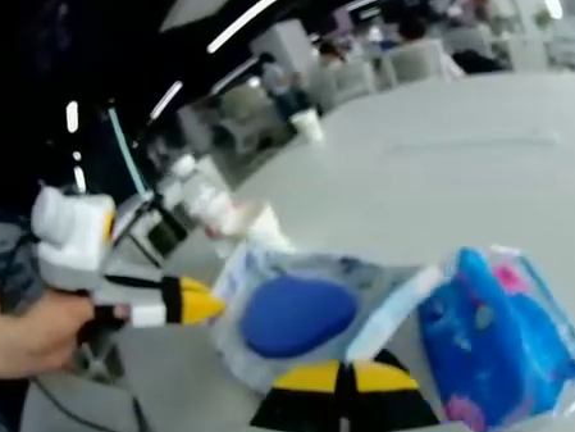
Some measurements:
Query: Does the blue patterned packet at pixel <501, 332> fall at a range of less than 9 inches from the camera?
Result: Yes
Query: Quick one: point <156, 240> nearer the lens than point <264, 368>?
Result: No
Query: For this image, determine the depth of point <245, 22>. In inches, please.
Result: 140.2
